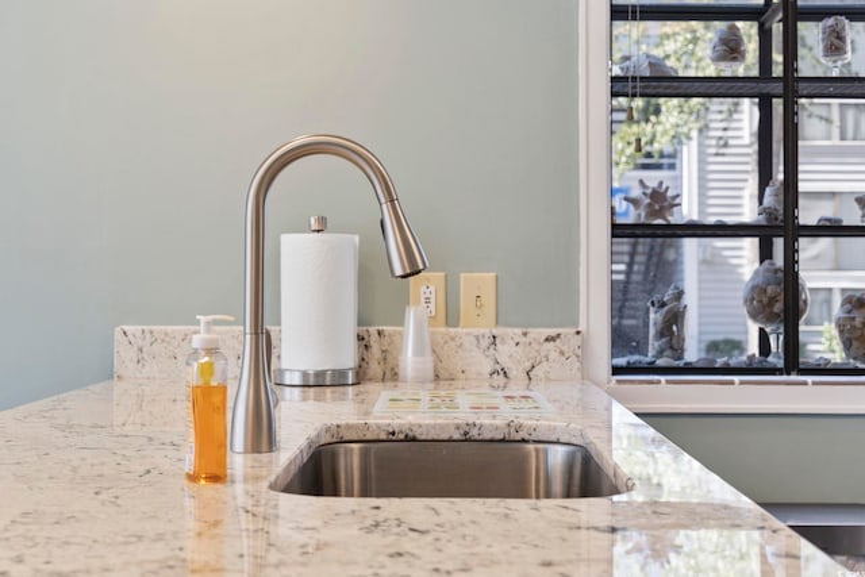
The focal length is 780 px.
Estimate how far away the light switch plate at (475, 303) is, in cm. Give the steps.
Endpoints: (478, 272), (478, 328)
True size ≈ 12.0 cm
Size in pixels = 328 − 272 = 56 px
Depth = focal length × true size / size in pixels = 780 × 12.0 / 56 = 167.1 cm
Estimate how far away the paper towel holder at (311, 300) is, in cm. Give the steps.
Endpoints: (317, 215), (316, 386)
True size ≈ 33.5 cm
Size in pixels = √((317 − 316)² + (386 − 215)²) = 171 px
Depth = focal length × true size / size in pixels = 780 × 33.5 / 171 = 152.8 cm
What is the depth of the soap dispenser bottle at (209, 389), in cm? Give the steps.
Endpoints: (210, 314), (204, 483)
True size ≈ 17.4 cm
Size in pixels = √((210 − 204)² + (483 − 314)²) = 169 px
Depth = focal length × true size / size in pixels = 780 × 17.4 / 169 = 80.3 cm
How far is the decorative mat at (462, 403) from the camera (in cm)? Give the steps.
Endpoints: (376, 402), (546, 402)
True size ≈ 29.4 cm
Size in pixels = 546 − 376 = 170 px
Depth = focal length × true size / size in pixels = 780 × 29.4 / 170 = 134.9 cm
